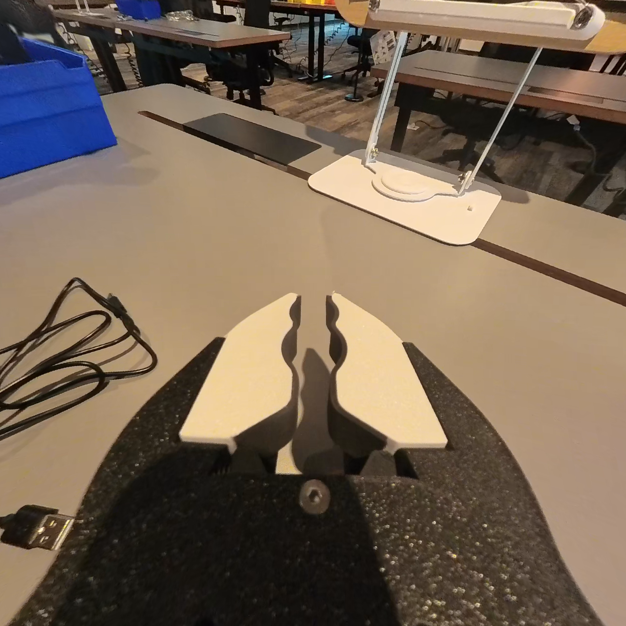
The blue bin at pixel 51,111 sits 34.3cm from the camera.
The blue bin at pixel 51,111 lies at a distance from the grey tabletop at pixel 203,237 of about 29.6cm.
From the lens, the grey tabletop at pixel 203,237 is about 28.1cm away.
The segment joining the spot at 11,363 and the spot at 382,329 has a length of 25.5cm.
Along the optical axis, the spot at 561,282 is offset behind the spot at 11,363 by 7.0cm.
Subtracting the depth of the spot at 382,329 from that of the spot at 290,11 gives 337.0cm.
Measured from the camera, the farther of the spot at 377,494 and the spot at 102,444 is the spot at 102,444.
